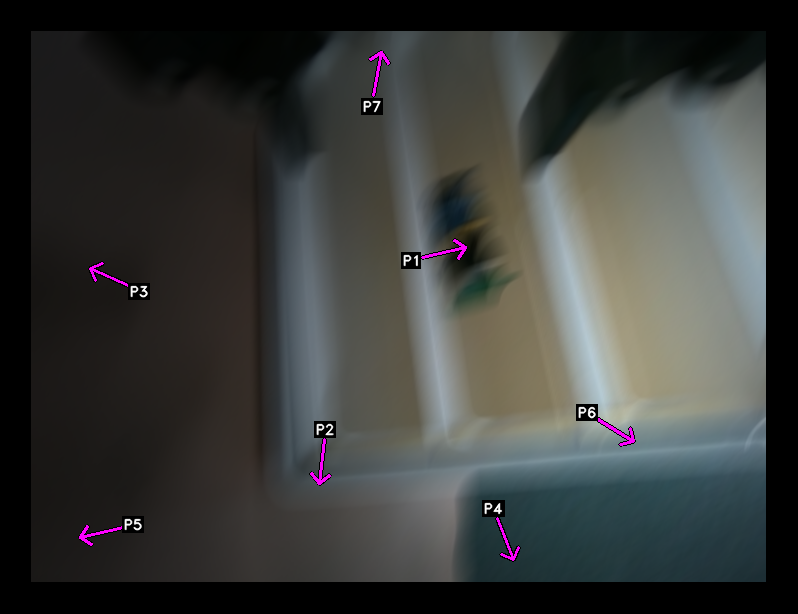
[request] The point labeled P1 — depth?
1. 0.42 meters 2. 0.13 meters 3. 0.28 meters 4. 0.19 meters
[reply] 3
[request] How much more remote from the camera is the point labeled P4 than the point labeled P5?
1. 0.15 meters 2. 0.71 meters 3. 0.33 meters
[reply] 2
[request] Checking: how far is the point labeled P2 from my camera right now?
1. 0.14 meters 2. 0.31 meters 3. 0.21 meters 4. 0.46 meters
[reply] 3
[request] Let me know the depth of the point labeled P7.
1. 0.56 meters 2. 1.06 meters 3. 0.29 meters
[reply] 3
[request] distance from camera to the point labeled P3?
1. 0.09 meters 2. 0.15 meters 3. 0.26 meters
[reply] 2
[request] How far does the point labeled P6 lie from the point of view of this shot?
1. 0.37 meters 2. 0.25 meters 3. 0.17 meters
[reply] 3
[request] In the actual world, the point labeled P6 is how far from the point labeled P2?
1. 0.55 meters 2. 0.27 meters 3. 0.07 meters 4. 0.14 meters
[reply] 4
